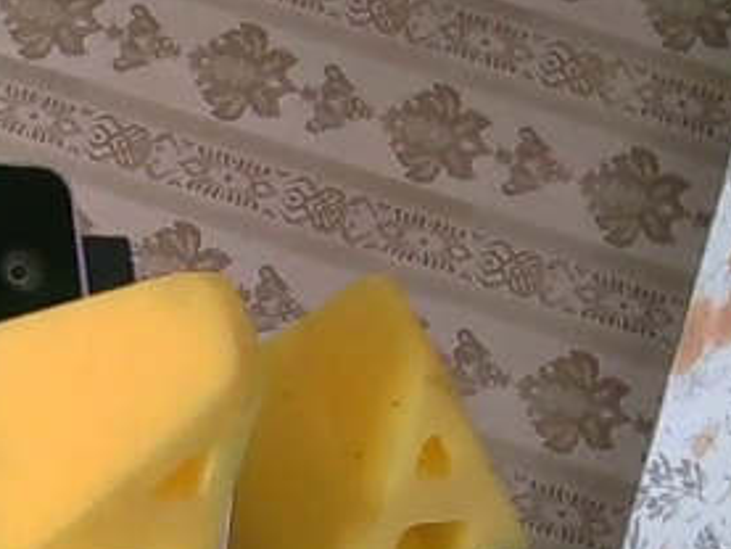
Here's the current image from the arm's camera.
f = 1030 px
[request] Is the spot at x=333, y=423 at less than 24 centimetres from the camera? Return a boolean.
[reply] true
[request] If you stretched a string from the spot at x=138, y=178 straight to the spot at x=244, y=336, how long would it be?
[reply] 59.9 centimetres
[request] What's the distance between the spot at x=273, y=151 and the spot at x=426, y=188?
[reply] 10.4 centimetres
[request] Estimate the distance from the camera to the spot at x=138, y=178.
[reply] 67.3 centimetres
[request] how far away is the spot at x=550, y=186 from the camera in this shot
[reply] 71.6 centimetres
